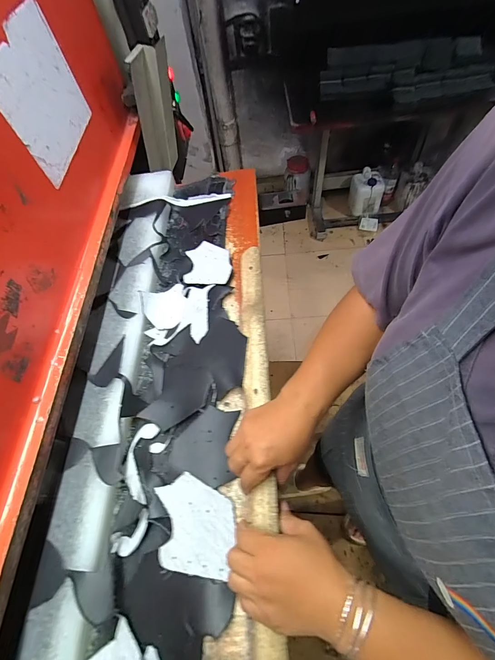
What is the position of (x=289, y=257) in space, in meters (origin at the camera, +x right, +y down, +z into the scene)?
(0.262, -0.457, 1.975)

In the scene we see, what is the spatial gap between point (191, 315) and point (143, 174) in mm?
451

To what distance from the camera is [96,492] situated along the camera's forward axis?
42.1 centimetres

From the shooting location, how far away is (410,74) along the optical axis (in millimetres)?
1294

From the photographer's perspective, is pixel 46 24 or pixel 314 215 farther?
pixel 314 215

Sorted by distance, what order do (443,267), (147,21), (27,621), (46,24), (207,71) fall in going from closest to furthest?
(443,267)
(27,621)
(46,24)
(147,21)
(207,71)

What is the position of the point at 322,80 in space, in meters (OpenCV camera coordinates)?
(0.319, -1.060, 1.325)

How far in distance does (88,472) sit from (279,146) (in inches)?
82.05

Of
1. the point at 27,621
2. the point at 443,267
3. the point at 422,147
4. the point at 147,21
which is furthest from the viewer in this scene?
the point at 422,147

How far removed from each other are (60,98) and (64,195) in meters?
0.18

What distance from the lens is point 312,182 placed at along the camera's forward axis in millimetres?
2085

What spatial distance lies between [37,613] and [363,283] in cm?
54.4

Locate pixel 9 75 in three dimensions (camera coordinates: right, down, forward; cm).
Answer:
(-32.2, -34.4, 42.3)

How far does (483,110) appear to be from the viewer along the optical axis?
1122mm

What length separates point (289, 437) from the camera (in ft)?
1.16

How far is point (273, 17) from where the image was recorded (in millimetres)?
1354

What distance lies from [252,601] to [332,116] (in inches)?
61.40

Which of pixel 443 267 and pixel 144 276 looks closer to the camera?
pixel 443 267

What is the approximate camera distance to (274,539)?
32.4 cm

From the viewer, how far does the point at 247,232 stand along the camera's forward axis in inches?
26.40

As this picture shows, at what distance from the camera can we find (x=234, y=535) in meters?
0.39

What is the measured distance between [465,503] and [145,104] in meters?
0.91

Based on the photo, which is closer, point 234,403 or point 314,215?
point 234,403
